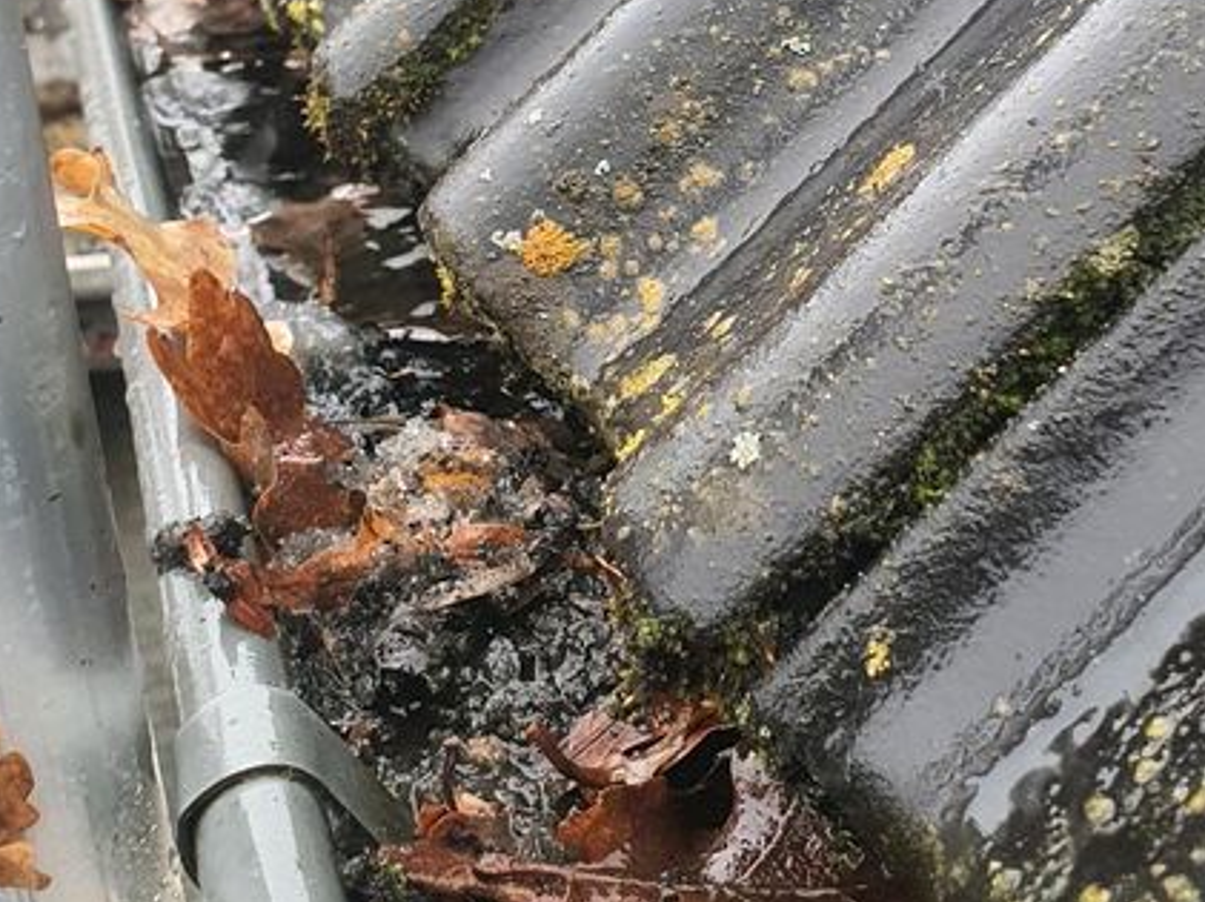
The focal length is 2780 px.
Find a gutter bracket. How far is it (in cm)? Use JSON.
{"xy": [270, 751], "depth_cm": 51.7}
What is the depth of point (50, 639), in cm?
52.3
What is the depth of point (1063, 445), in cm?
47.2
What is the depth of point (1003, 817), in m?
0.433
